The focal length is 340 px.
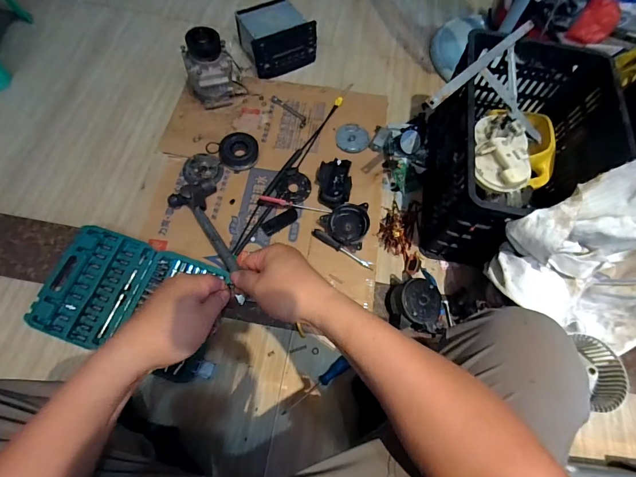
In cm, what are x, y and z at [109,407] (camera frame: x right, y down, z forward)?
(-17.0, 13.8, 27.4)

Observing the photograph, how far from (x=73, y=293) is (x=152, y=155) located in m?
0.42

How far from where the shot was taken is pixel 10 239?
85.2 centimetres

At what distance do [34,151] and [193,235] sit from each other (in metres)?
0.58

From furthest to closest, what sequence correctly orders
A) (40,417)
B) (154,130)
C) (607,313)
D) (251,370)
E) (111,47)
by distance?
(111,47), (154,130), (607,313), (251,370), (40,417)

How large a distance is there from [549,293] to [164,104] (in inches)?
44.84

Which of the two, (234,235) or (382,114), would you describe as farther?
(382,114)

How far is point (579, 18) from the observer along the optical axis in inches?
41.92

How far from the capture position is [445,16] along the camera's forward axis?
1.27 meters

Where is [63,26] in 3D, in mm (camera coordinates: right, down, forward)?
(-937, -781, 1243)

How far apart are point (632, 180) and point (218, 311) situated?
2.572 ft

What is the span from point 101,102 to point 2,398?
0.99 m

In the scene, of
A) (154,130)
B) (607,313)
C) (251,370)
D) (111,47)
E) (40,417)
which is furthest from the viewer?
(111,47)

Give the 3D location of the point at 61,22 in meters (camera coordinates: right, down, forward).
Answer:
(-0.956, -0.804, 1.257)

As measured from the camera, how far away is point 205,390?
716 millimetres

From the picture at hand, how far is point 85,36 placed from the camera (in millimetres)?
1223

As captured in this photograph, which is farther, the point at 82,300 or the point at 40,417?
the point at 82,300

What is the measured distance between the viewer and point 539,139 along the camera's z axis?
897mm

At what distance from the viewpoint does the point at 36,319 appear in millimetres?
748

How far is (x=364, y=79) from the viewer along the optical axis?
3.701 feet

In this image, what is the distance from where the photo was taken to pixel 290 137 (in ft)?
3.29

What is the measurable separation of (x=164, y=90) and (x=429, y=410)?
1.17 meters
